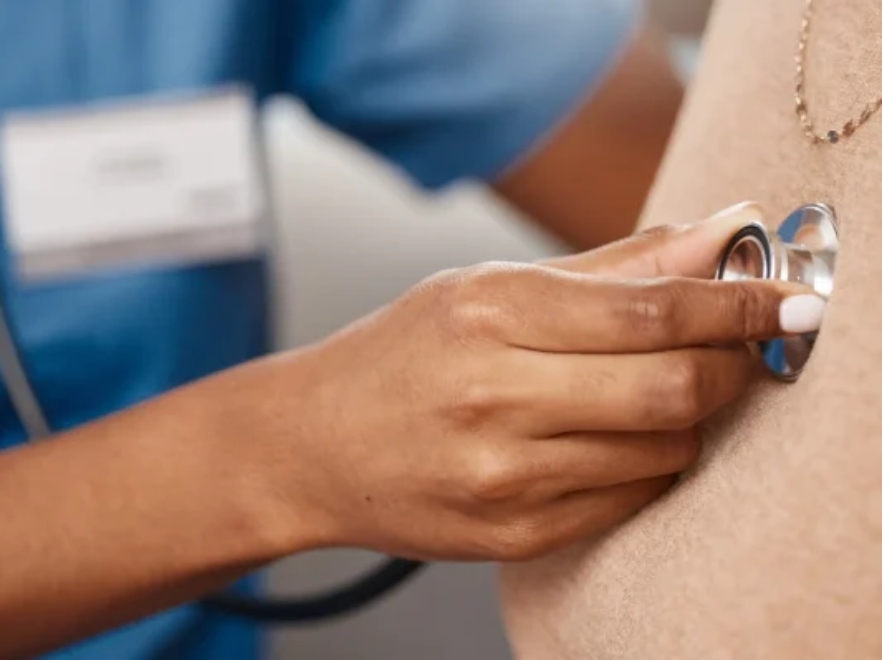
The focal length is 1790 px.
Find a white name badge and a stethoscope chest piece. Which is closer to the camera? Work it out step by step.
White name badge: pixel (131, 184), depth ≈ 65.1 cm
Stethoscope chest piece: pixel (786, 263), depth ≈ 40.7 cm
Comparison: 40.7 < 65.1
Closer: stethoscope chest piece
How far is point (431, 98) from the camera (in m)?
0.679
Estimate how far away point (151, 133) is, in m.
0.643
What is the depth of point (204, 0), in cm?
62.1
